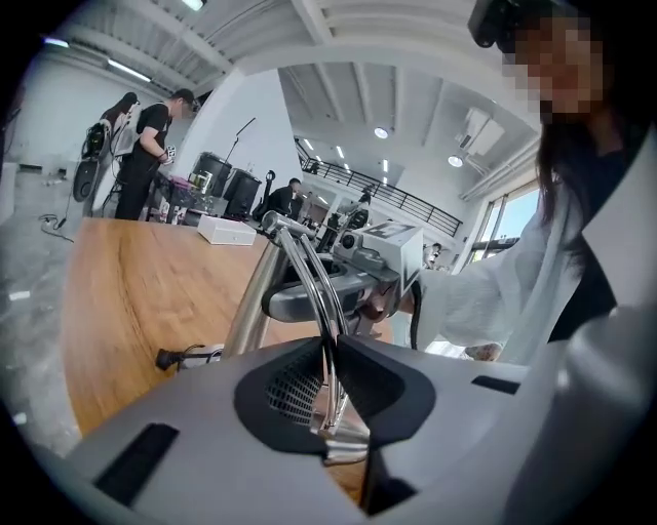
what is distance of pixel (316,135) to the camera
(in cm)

About 662.7 centimeters

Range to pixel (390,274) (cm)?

About 16.1 centimeters

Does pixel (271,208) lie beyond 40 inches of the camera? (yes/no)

Yes

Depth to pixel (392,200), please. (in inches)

About 250.0 inches

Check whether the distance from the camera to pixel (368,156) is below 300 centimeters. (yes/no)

No

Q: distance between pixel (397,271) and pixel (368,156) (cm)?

About 823.0 centimeters

